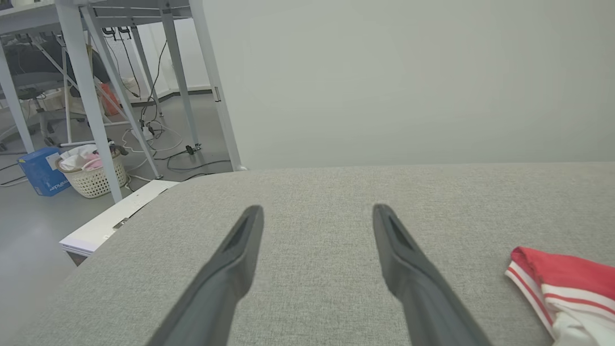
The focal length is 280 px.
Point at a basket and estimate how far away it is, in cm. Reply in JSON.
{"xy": [88, 180], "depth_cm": 120.6}
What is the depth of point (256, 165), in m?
0.77
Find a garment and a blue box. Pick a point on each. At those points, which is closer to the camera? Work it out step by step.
Garment: pixel (585, 296), depth ≈ 18.8 cm
Blue box: pixel (47, 179), depth ≈ 132.1 cm
Depths: 18.8 < 132.1
Closer: garment
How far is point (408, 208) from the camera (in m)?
0.33
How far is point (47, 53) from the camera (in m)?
1.81
